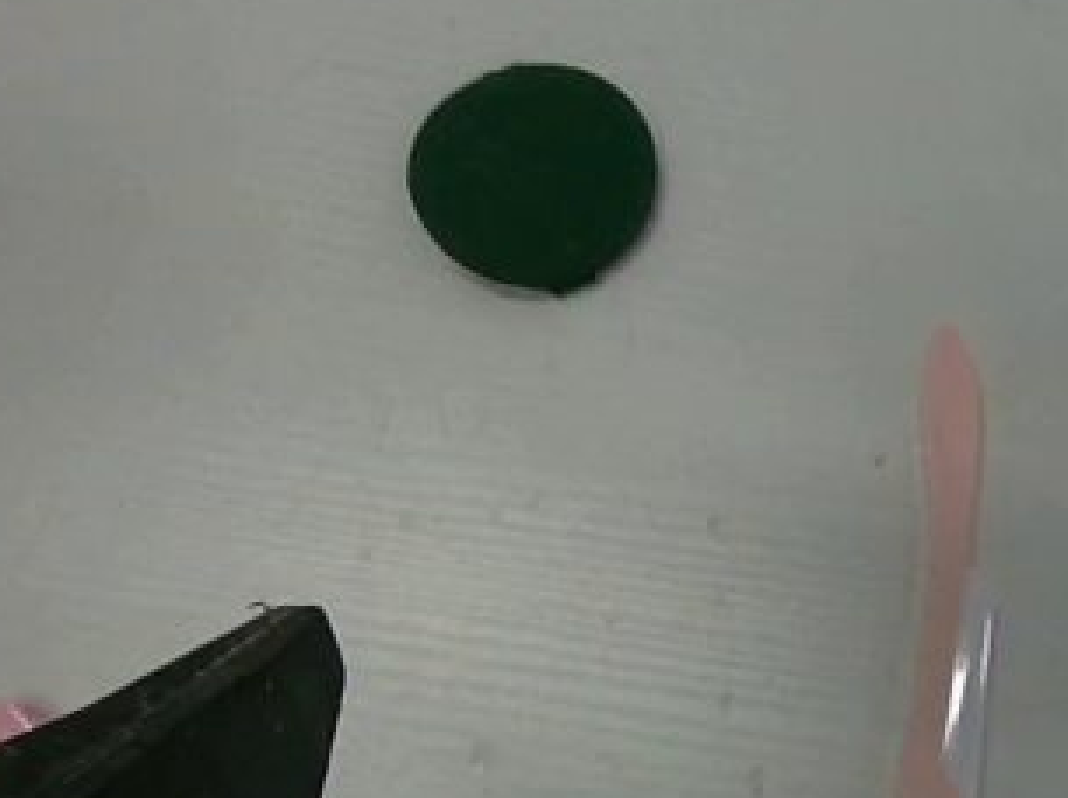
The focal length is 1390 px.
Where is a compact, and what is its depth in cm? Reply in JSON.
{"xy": [534, 180], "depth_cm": 28.8}
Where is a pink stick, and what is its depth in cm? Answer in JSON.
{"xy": [947, 600], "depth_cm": 27.1}
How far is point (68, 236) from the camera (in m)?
0.295
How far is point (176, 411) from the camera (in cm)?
28.4
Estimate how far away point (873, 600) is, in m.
0.271
